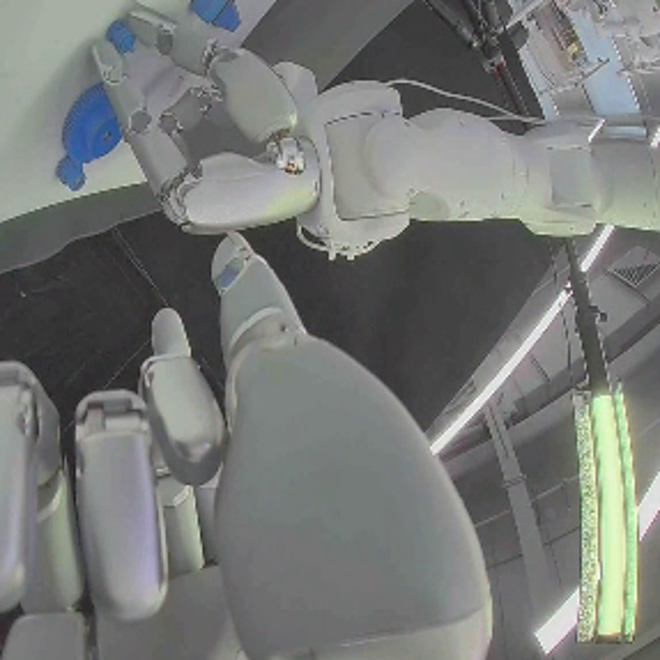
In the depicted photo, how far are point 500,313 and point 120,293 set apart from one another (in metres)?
1.305

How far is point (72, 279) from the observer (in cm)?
63.7

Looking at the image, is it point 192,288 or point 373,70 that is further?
point 192,288

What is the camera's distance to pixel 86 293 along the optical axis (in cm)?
66.5

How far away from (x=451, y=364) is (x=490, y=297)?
0.816 ft

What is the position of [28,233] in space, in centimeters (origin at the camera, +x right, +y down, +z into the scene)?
(-27.1, -8.5, 19.4)

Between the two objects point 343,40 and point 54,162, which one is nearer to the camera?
point 54,162

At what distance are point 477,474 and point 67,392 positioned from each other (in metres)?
2.985

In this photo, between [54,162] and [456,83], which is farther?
[456,83]

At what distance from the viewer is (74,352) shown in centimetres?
59.8

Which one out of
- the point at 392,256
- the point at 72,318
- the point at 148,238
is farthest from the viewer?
the point at 392,256

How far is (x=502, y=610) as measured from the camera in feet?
6.254

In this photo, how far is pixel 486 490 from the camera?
2.464 metres

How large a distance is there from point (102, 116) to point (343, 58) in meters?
0.558

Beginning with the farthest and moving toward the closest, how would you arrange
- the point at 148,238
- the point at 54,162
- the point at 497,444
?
the point at 497,444, the point at 148,238, the point at 54,162

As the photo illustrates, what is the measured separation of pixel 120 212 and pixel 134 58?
0.713 ft

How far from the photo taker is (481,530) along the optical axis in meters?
2.353

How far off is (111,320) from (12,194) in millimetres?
672

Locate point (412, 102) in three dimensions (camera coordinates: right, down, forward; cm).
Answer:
(20.4, -41.3, 65.2)

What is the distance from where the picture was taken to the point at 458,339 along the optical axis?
3.745 ft

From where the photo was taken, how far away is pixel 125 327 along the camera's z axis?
744 millimetres

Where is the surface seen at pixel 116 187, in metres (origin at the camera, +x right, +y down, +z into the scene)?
(-0.236, -0.141, 0.289)

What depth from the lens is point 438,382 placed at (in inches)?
47.22
